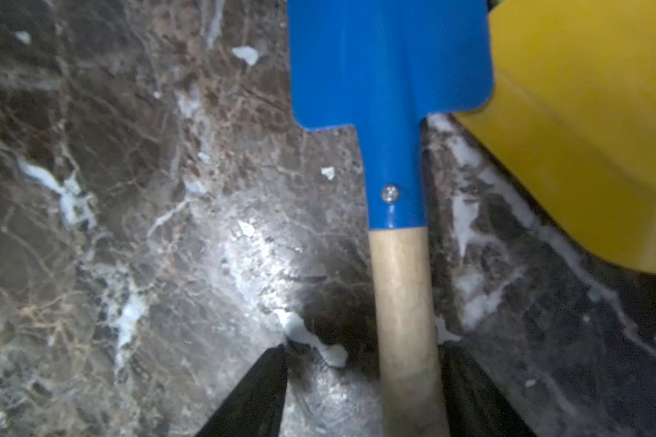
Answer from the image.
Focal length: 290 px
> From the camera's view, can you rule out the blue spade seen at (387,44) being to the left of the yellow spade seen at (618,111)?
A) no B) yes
A
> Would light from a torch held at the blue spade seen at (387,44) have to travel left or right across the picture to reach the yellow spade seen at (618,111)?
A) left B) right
B
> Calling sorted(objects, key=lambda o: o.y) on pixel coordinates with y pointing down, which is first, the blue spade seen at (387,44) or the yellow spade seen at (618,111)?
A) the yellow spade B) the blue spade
B
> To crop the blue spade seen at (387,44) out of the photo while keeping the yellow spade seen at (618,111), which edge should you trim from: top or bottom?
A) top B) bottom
A
